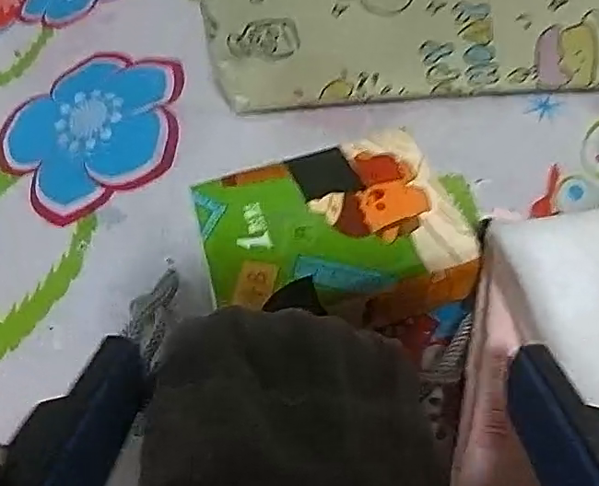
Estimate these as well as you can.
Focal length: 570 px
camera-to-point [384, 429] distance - 11.2 cm
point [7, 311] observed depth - 17.6 cm
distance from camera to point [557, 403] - 8.7 cm
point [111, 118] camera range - 22.0 cm
